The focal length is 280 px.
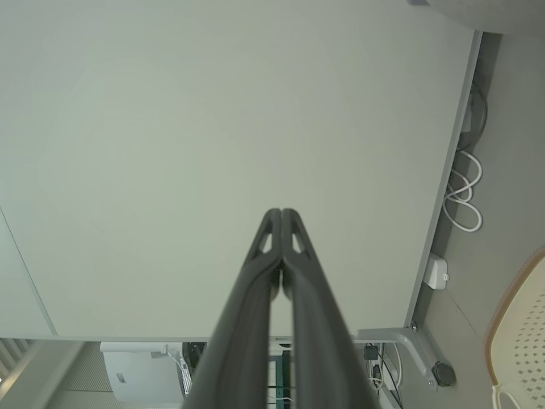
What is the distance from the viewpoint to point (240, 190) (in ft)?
2.299

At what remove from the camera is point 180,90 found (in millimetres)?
602

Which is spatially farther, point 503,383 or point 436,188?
point 436,188

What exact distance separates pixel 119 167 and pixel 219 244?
1.028 ft

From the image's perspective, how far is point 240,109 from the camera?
2.024ft

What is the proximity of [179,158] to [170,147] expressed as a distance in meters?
0.032

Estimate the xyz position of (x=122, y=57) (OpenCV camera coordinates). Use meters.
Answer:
(-0.311, -0.304, 0.575)

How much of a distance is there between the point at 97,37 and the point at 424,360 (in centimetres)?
117.0

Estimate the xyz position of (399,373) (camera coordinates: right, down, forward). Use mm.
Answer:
(530, 709, 1127)

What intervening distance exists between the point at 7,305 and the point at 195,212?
0.726m

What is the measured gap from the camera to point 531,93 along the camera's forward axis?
0.500 metres

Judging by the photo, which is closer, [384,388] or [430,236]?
[430,236]

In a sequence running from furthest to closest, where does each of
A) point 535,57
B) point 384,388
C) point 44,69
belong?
1. point 384,388
2. point 44,69
3. point 535,57

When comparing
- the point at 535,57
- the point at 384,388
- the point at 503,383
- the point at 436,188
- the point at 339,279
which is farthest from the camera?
the point at 384,388

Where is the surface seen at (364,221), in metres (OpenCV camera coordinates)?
(0.247, 0.045, 0.735)

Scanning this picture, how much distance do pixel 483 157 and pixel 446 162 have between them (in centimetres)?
8.4

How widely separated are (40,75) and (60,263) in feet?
1.654

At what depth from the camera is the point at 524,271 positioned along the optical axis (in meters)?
0.362

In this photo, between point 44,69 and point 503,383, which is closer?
point 503,383

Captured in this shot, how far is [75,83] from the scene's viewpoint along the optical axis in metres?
0.596

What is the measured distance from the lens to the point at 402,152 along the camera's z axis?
655 millimetres

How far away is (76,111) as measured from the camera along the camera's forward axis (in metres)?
0.620

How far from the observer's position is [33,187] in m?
0.698
